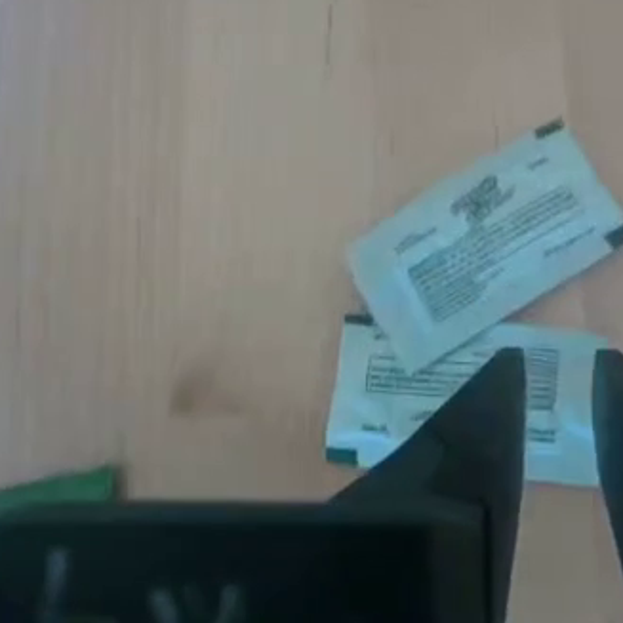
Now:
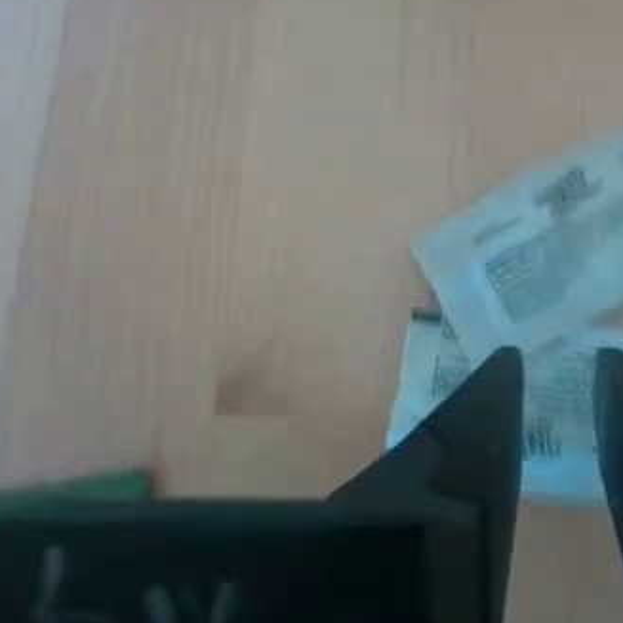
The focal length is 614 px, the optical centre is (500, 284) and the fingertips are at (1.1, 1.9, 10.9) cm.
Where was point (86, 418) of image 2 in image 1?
[54, 423]
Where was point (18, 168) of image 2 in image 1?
out of view
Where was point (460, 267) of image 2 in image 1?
[385, 273]
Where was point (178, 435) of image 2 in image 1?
[139, 435]
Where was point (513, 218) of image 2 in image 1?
[432, 225]
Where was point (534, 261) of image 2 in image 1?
[453, 265]
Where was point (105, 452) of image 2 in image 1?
[75, 453]
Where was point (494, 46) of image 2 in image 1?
[411, 60]
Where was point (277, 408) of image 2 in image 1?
[228, 409]
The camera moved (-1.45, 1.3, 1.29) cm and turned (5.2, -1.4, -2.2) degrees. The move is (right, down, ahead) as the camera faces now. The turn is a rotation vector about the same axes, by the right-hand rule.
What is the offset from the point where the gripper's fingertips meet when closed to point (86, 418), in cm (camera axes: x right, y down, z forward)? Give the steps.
Same point in image 1: (54, 423)
Lens distortion: small
Without the rotation = (54, 423) rotated by (-5.2, 1.4, 2.2) degrees = (60, 463)
Shift in y = 463 - 418 = 45 px
Pixels from centre = 463 - 284 = 179 px
Depth = (focal length * move down - pixels from centre * move ahead) / shift = (614 * 1.3 - 179 * 1.29) / 45 = (798.2 - 230.91) / 45 = 567.29 / 45 = 12.6 cm
Right of the camera = (x - centre x) * depth / focal length = (86 - 500) * 12.6 / 614 = -8.5 cm
Down from the camera = (y - centre y) * depth / focal length = (418 - 284) * 12.6 / 614 = 2.7 cm
Offset = (right, down, depth) - fingertips = (-8.5, 2.7, 12.6) - (1.1, 1.9, 10.9) = (-9.6, 0.8, 1.7) cm
Would the fingertips close on that exact spot? no
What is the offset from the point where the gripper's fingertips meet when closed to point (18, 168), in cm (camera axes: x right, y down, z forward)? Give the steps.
Same point in image 1: out of view, so can't triangulate
Depth: about 13.8 cm
Right of the camera: about -11.0 cm
Down from the camera: about -2.6 cm
Offset = (right, down, depth) - fingertips = (-11.0, -2.6, 13.8) - (1.1, 1.9, 10.9) = (-12.1, -4.5, 2.9) cm
Would the fingertips close on that exact spot? no
